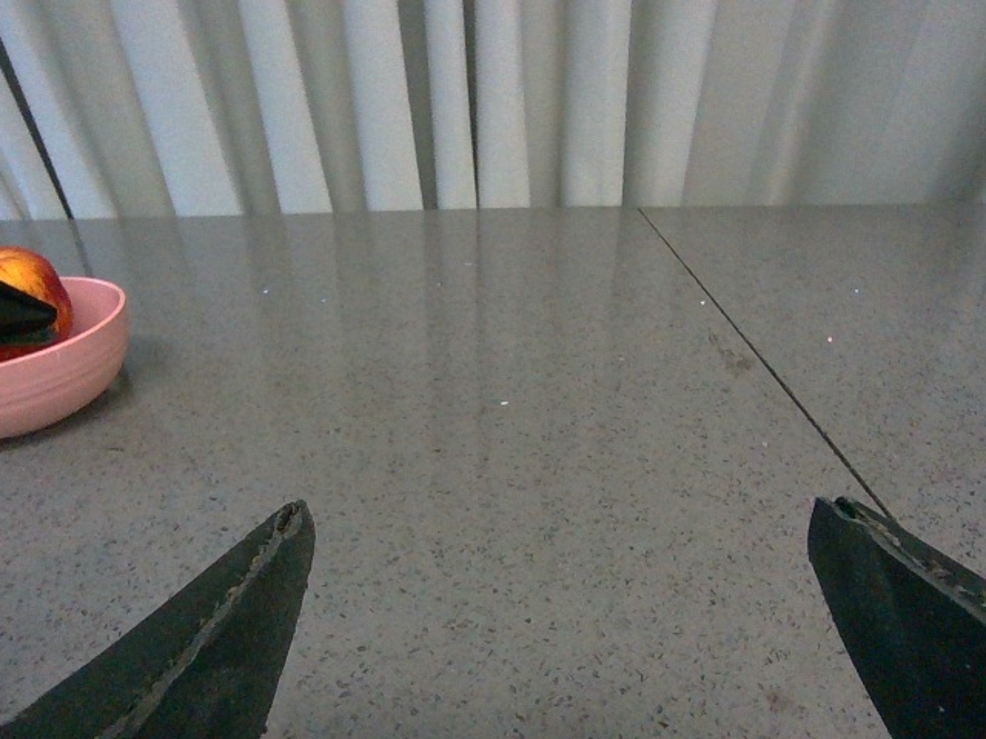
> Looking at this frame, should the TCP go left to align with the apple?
yes
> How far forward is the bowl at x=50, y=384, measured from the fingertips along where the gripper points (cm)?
~18.5 cm
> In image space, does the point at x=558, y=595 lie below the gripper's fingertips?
yes
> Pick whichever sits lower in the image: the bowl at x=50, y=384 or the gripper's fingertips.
the gripper's fingertips
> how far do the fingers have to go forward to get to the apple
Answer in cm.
~25.4 cm
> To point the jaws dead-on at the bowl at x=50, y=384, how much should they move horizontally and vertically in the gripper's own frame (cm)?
23.1 cm left and 8.6 cm down
